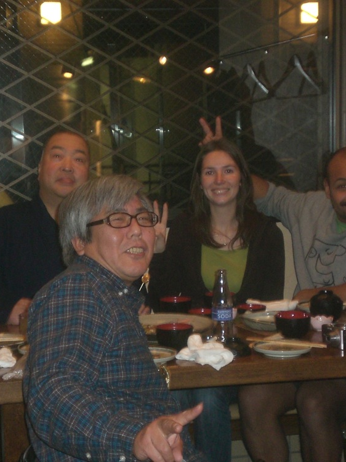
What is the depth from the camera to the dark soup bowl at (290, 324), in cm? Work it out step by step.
Edges: (275, 323), (310, 323)
Actual span across the view: about 9.7 cm
Span in the image = 310 - 275 = 35 px
Focal length: about 1120 px
Depth = focal length * actual span / span in the image = 1120 * 9.7 / 35 = 310.4 cm
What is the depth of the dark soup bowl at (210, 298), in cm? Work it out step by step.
Edges: (203, 299), (235, 299)
Actual span across the view: about 9.8 cm
Span in the image = 235 - 203 = 32 px
Depth = focal length * actual span / span in the image = 1120 * 9.8 / 32 = 343.0 cm
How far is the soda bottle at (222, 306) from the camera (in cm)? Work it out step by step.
Edges: (222, 269), (222, 342)
Actual span across the view: about 20.1 cm
Span in the image = 342 - 269 = 73 px
Depth = focal length * actual span / span in the image = 1120 * 20.1 / 73 = 308.4 cm
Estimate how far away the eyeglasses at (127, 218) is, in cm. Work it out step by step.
Edges: (88, 223), (158, 219)
Actual span across the view: about 16.9 cm
Span in the image = sqrt((158 - 88)^2 + (223 - 219)^2) = 70 px
Depth = focal length * actual span / span in the image = 1120 * 16.9 / 70 = 270.4 cm
